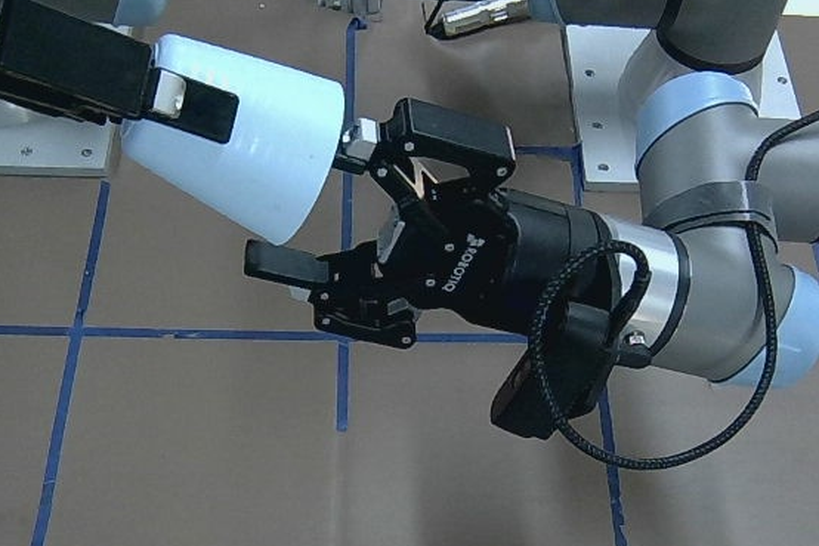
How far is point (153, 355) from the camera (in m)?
0.948
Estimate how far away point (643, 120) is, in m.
0.653
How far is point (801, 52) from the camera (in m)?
1.197
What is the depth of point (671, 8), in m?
0.960
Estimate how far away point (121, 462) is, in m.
0.900
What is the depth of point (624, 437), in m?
0.932
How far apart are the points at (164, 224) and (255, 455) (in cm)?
28.0
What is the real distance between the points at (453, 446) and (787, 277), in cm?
39.1
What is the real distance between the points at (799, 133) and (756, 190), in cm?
4.9
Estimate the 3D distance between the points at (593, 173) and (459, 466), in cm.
37.7
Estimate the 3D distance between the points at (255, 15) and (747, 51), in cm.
54.4
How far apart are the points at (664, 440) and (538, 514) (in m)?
0.143
